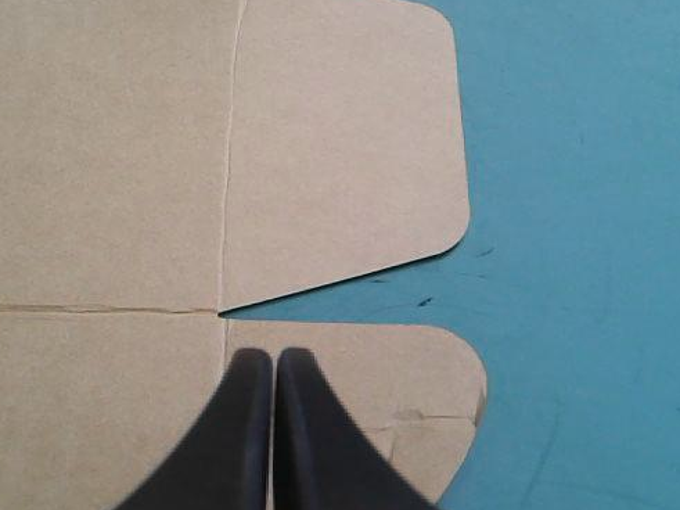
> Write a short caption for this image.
Flattened brown cardboard on a teal surface, seen from a robot's gripper.
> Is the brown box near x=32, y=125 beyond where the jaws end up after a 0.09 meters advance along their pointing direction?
yes
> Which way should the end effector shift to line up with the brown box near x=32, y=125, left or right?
left
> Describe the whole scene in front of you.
A flat piece of brown cardboard with fold lines covers the left side of the view, and its two rounded flaps extend to the right with a wedge-shaped gap between them. Beneath it is a blue-green surface with a few dark marks. Your two dark gripper fingers reach in from the bottom edge, over the lower part of the cardboard.
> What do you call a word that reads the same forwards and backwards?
A palindrome
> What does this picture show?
It shows a creased piece of brown cardboard with two rounded flaps lying on a blue-green surface, with the dark tips of your gripper at the bottom.
